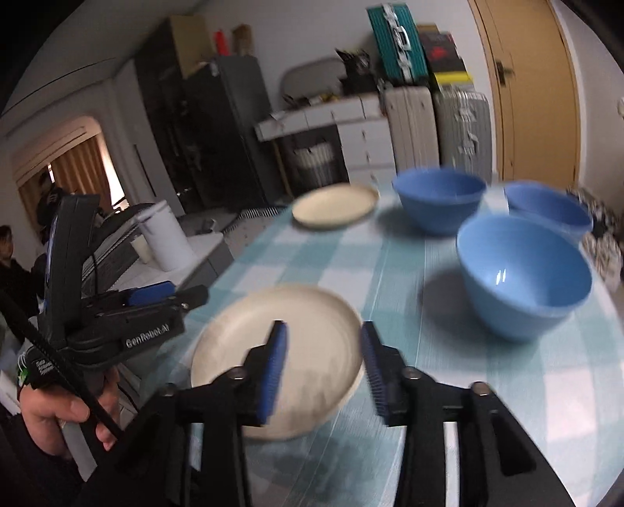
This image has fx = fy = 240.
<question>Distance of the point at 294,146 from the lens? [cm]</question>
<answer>193.6 centimetres</answer>
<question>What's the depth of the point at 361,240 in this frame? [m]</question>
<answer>0.407 metres</answer>
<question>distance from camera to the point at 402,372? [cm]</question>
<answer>7.7 centimetres</answer>
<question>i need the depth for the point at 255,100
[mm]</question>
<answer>1607 millimetres</answer>
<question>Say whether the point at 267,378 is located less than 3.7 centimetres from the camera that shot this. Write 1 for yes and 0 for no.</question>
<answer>0</answer>
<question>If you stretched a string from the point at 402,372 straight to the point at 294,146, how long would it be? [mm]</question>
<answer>2200 millimetres</answer>
